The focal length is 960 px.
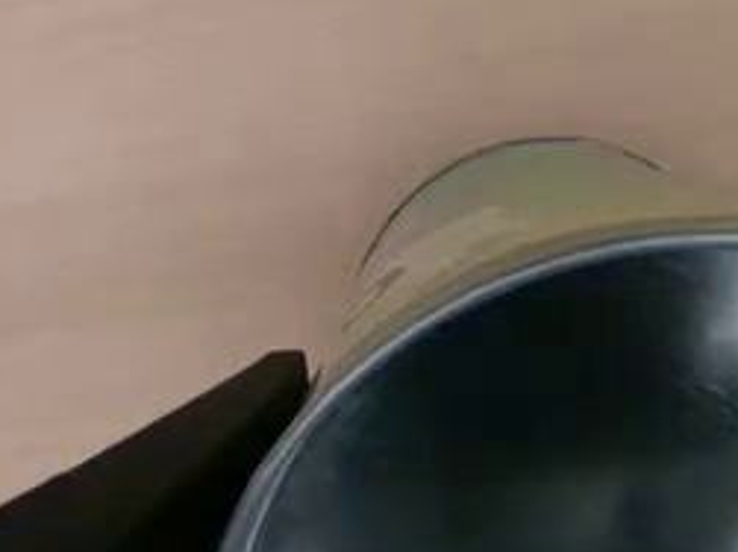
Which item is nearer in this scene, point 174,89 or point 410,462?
point 410,462

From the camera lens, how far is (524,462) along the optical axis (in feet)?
0.26

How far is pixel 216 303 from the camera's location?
183 mm

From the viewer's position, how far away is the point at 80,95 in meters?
0.18

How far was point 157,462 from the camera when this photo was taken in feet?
0.27

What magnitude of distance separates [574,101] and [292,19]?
2.09 inches

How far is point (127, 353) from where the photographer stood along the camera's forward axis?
18.7 centimetres

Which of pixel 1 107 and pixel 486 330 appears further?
pixel 1 107

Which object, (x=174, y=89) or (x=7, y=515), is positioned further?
(x=174, y=89)

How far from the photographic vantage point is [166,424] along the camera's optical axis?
9.0 centimetres

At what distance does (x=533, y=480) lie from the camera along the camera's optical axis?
0.258ft

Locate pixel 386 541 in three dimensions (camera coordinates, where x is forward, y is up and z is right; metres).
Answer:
(0.080, -0.022, 0.002)

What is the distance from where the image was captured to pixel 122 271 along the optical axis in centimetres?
18.5

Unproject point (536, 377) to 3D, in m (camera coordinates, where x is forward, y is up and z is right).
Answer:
(0.077, -0.008, 0.014)

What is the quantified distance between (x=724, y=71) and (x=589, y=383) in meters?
0.11

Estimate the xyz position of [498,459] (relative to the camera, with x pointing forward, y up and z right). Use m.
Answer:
(0.078, -0.015, 0.011)

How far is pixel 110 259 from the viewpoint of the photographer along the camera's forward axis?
0.606 feet

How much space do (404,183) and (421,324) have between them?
0.11 metres

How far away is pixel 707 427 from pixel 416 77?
0.360 ft

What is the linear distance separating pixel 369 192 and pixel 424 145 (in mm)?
13

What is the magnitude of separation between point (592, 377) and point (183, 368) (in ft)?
0.40
